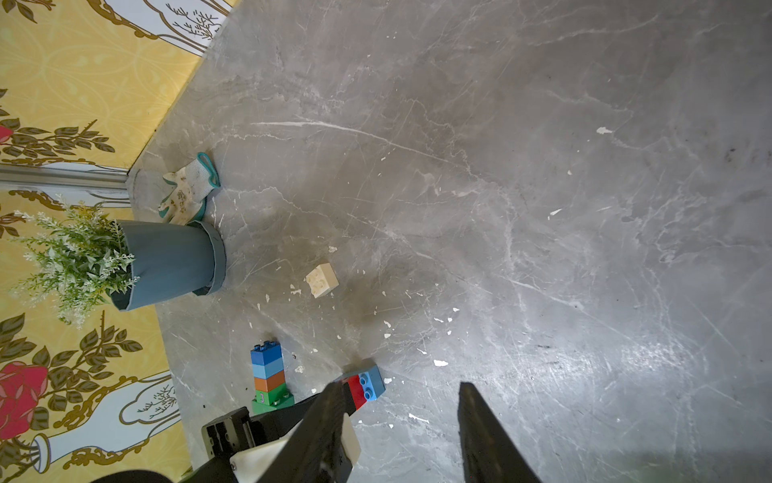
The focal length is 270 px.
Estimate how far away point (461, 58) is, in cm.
27.6
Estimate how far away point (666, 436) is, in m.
0.215
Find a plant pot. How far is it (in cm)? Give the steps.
Pixel: (178, 264)
Edge pixels: (167, 299), (168, 224)
Apparent span = √((168 - 167)² + (299 - 224)²) = 75 px
True span ≈ 11.9 cm
Depth = focal length · true span / apparent span = 270 · 11.9 / 75 = 42.8 cm
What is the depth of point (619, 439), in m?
0.230
